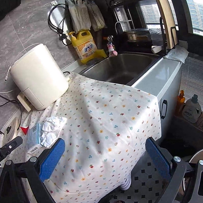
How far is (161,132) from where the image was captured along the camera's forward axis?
1.009 ft

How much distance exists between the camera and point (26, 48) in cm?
42.7

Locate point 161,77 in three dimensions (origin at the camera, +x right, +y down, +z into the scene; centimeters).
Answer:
(20.5, -8.7, 30.0)

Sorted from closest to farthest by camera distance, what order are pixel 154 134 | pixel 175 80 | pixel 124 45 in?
pixel 154 134
pixel 175 80
pixel 124 45

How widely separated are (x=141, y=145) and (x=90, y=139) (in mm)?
150

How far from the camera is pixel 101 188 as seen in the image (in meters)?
0.211

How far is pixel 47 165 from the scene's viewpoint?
0.065 m

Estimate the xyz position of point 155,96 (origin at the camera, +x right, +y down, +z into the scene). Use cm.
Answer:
(14.7, -1.6, 24.8)

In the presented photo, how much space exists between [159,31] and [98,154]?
555 millimetres

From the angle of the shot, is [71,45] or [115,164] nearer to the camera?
[115,164]

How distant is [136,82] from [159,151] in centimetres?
27.5

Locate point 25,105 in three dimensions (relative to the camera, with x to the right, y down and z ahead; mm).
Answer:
(-396, 10, 420)

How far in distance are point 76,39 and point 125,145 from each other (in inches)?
24.69

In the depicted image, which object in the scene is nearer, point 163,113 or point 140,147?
point 140,147

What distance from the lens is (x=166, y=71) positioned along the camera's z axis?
31.4 cm

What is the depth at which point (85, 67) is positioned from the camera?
60.2 cm

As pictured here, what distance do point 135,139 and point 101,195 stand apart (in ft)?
0.757

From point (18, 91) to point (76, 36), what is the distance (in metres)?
0.505

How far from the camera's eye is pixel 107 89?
336mm

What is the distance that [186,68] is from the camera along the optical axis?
19.84 inches

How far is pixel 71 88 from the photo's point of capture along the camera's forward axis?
43.9 centimetres

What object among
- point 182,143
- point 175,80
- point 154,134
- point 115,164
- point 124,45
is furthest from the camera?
point 182,143
